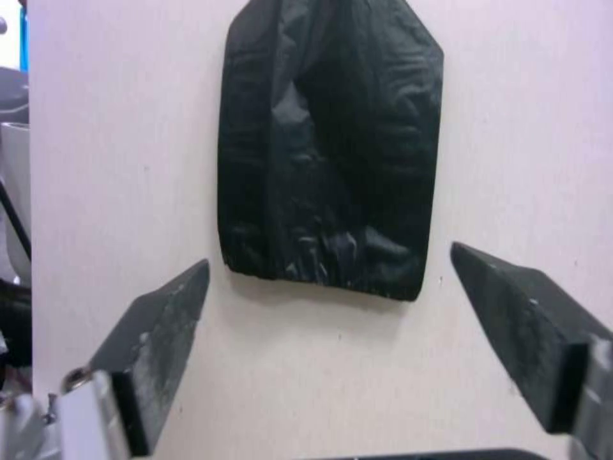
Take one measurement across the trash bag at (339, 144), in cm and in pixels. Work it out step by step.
Real size ≈ 30.1 cm
Opposite edges: (219, 135), (436, 152)
Size in the image = sqrt((436 - 219)^2 + (152 - 135)^2) = 218 px
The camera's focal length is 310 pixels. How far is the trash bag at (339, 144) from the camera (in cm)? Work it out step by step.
Distance from the camera = focal length * real size / size in the image = 310 * 30.1 / 218 = 42.8 cm
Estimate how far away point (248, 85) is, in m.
0.438
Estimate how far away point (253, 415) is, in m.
0.557
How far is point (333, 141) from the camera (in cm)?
42.1
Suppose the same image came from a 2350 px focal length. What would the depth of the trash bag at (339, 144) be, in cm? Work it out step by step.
Distance from the camera = focal length * real size / size in the image = 2350 * 30.1 / 218 = 324.5 cm
